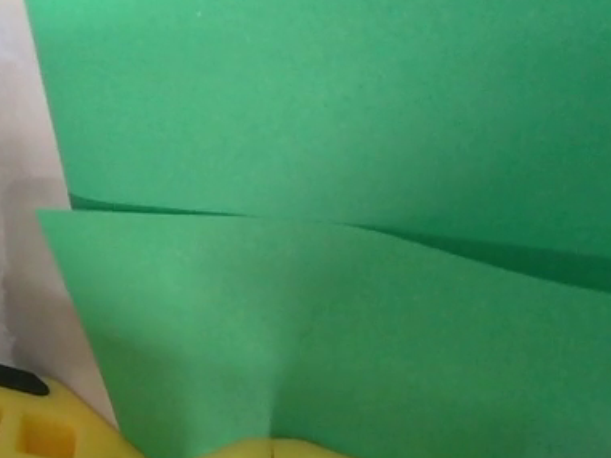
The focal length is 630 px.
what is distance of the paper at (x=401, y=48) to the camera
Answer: 6.7 cm
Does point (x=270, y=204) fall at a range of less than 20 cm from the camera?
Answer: yes
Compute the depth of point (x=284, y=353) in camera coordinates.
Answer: 8.6 cm
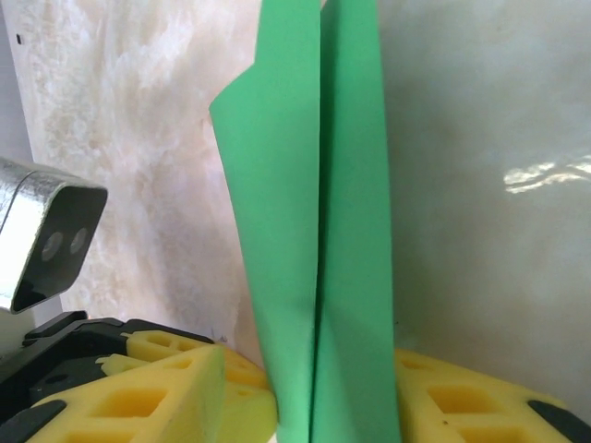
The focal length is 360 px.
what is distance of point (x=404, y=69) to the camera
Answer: 8.8 cm
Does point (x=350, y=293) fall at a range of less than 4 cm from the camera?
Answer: no
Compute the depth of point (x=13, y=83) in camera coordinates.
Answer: 47.7 cm
